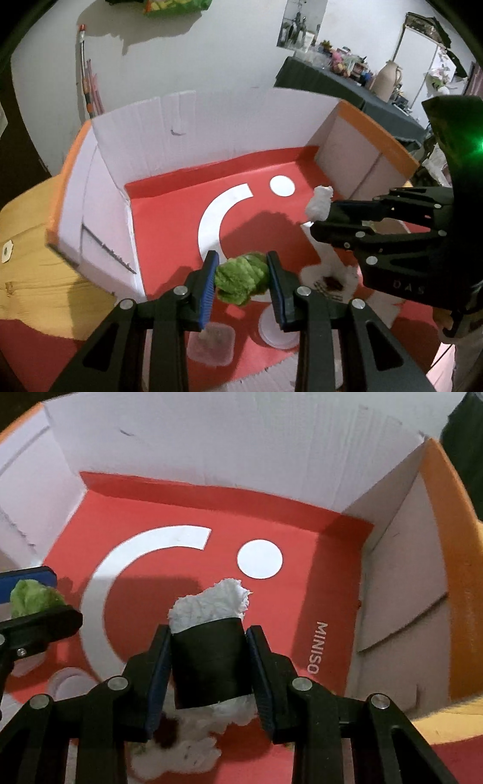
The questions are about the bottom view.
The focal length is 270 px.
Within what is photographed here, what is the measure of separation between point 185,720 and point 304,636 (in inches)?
3.41

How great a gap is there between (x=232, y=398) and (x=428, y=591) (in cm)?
14.3

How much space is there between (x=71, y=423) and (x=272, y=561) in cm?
18.9

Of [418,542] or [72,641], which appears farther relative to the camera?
[72,641]

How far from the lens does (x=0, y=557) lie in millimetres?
139

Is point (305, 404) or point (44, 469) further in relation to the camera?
point (44, 469)

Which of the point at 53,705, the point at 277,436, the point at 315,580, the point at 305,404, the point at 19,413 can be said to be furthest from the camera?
the point at 19,413

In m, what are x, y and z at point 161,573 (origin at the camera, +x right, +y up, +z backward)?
(-0.056, 0.010, -0.182)

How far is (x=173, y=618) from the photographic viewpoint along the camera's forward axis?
111 millimetres

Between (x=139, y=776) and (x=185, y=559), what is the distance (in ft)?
0.485

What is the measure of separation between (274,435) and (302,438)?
17mm

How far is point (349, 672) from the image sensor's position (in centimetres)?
15.2

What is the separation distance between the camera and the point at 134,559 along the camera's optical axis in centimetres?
18.6

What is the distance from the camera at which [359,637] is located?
0.528 ft

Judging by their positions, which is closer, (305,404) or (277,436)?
(305,404)

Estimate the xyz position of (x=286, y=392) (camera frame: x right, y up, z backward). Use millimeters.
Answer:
(28, 102, -112)

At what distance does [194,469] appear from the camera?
174 mm

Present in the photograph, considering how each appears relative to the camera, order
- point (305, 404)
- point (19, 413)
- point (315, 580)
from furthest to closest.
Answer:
point (19, 413), point (315, 580), point (305, 404)

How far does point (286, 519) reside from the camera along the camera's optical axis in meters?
0.192

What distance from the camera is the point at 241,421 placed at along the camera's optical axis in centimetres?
13.4

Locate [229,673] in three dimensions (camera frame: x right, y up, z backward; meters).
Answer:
(-0.004, -0.034, -0.102)

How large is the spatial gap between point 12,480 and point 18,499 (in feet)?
0.056

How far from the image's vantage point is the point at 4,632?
7.7 cm
